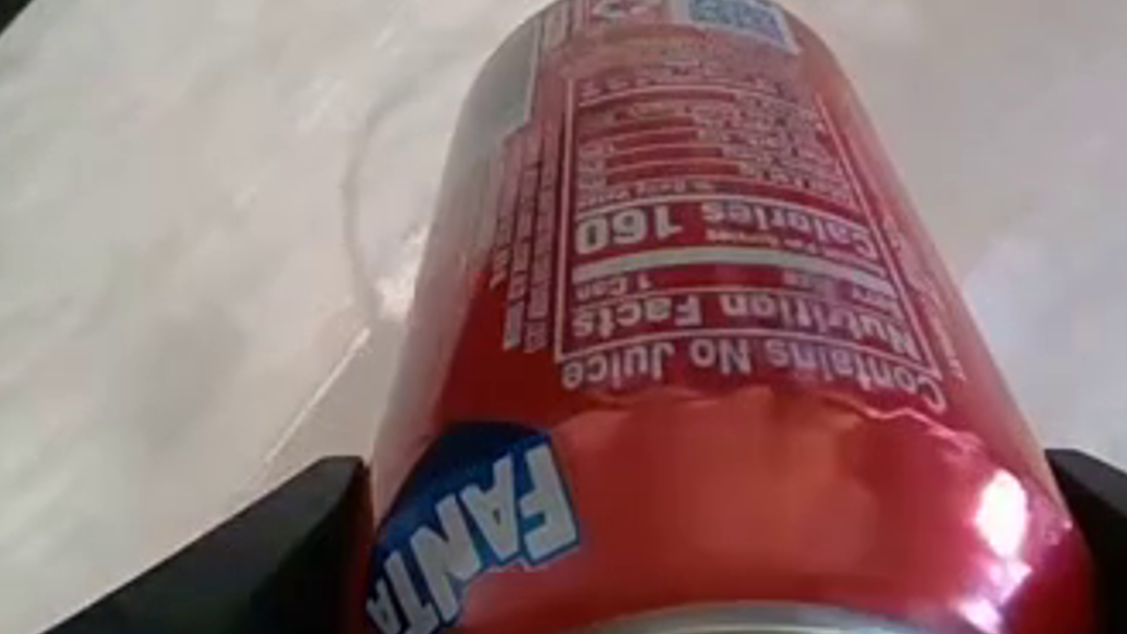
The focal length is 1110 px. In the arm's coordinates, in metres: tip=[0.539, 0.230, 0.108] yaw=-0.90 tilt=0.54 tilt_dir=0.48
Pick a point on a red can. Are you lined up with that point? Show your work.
Red can: pixel (721, 519)
Spot straight below the gripper: (704, 502)
Error right in the picture ≈ -0.008 m
Error up in the picture ≈ -0.002 m
Picture right, in the arm's axes = (cos(yaw), sin(yaw)) = (cos(-0.90), sin(-0.90)) = (0.622, -0.783)
Picture up, in the arm's axes = (-sin(yaw), cos(yaw)) = (0.783, 0.622)
Move = error right × picture right + error up × picture up = -0.008 × (0.622, -0.783) + (-0.002) × (0.783, 0.622) = (-0.007, 0.005) m
Goal = tip + move = (0.539, 0.230) + (-0.007, 0.005) = (0.532, 0.235) m
Length of the move = √((-0.007)² + 0.005²) = 0.009 m
Lined up (within 0.02 m)? 0.009 < 0.02, so yes
